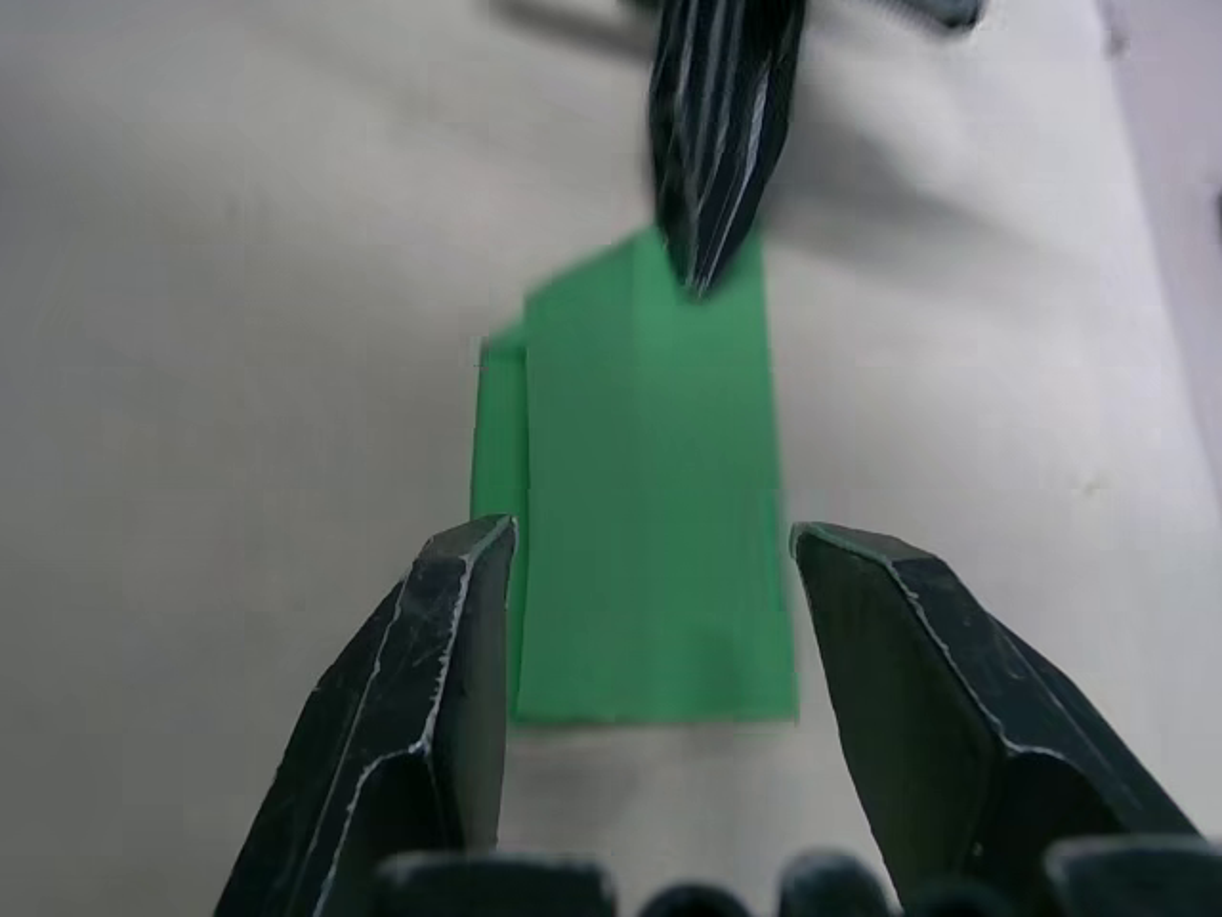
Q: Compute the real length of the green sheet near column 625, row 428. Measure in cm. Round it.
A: 10 centimeters.
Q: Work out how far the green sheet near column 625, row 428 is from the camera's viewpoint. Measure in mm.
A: 158 millimeters.
